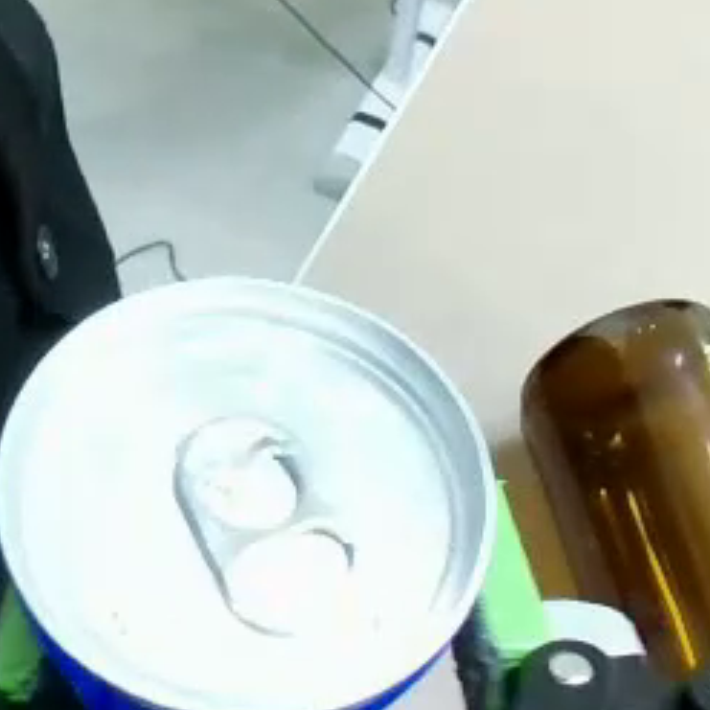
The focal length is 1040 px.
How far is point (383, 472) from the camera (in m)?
0.108
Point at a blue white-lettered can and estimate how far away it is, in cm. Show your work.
Position in the image: (251, 484)
Endpoints: (39, 626), (487, 455)
Apparent size = sqrt((487 - 39)**2 + (626 - 455)**2) = 480 px
Actual size ~ 5.0 cm
Depth = focal length * actual size / apparent size = 1040 * 5.0 / 480 = 10.8 cm
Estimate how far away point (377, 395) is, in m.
0.113
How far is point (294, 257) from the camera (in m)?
1.423
